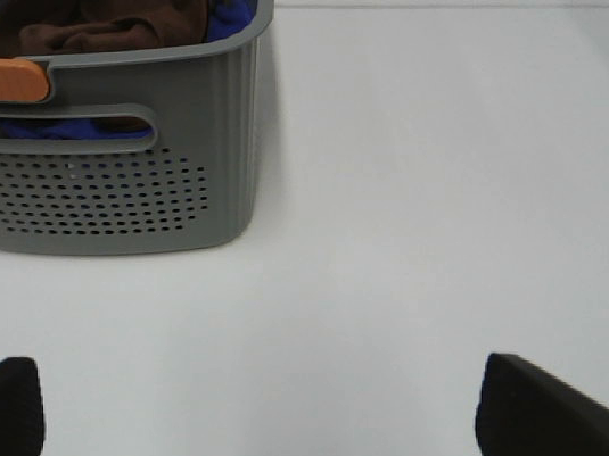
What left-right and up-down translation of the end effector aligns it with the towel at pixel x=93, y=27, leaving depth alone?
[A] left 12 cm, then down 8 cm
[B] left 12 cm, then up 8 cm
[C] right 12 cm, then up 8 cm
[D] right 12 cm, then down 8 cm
B
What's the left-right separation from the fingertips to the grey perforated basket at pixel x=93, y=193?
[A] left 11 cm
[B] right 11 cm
A
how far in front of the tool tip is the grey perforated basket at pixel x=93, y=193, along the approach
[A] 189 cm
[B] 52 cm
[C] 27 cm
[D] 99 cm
C
